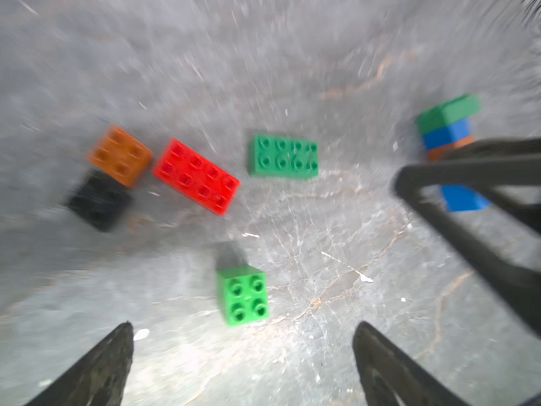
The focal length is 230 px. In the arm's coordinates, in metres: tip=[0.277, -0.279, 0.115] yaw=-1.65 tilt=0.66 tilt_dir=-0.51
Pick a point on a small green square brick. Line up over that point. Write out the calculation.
Small green square brick: pixel (242, 295)
Spot straight below the gripper: (201, 280)
Gap right in the image ≈ 0.023 m
Gap up in the image ≈ -0.003 m
Image right, in the arm's axes = (cos(yaw), sin(yaw)) = (cos(-1.65), sin(-1.65)) = (-0.079, -0.997)
Image up, in the arm's axes = (-sin(yaw), cos(yaw)) = (0.997, -0.079)
Move = gap right × image right + gap up × image up = 0.023 × (-0.079, -0.997) + (-0.003) × (0.997, -0.079) = (-0.005, -0.023) m
New position = tip + move = (0.277, -0.279) + (-0.005, -0.023) = (0.272, -0.302) m
Distance to move = √((-0.005)² + (-0.023)²) = 0.024 m
Lined up already (within 0.02 m)? 0.024 ≥ 0.02, so no
